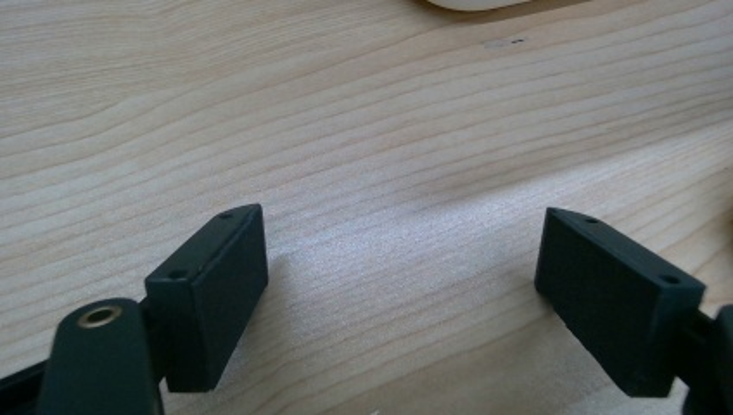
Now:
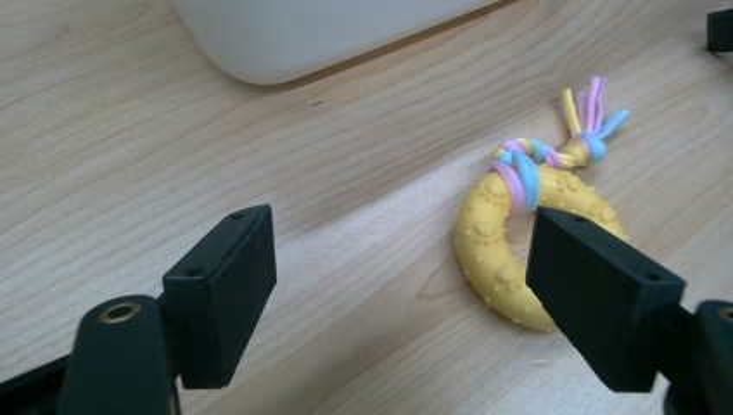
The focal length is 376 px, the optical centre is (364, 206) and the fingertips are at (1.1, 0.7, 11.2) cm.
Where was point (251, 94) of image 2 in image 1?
[439, 22]
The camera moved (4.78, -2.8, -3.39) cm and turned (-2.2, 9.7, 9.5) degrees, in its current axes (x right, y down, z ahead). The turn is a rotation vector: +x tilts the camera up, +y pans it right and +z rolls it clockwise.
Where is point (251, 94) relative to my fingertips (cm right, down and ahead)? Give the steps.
In image 1: (439, 22)
Lens distortion: small
Without the rotation = (439, 22) rotated by (2.2, -9.7, -9.5) degrees = (343, 1)
Shift in y = 1 - 94 = -93 px
Pixels from centre = 1 - 206 = -205 px
Depth = (focal length * move down - pixels from centre * move ahead) / shift = (376 * (-2.8) - (-205) * (-3.39)) / (-93) = (-1052.8 - 694.95) / (-93) = -1747.75 / (-93) = 18.8 cm
Right of the camera = (x - centre x) * depth / focal length = (251 - 364) * 18.8 / 376 = -5.7 cm
Down from the camera = (y - centre y) * depth / focal length = (94 - 206) * 18.8 / 376 = -5.6 cm
Offset = (right, down, depth) - fingertips = (-5.7, -5.6, 18.8) - (1.1, 0.7, 11.2) = (-6.8, -6.3, 7.6) cm
If I closed now, would that point be between the fingertips? no
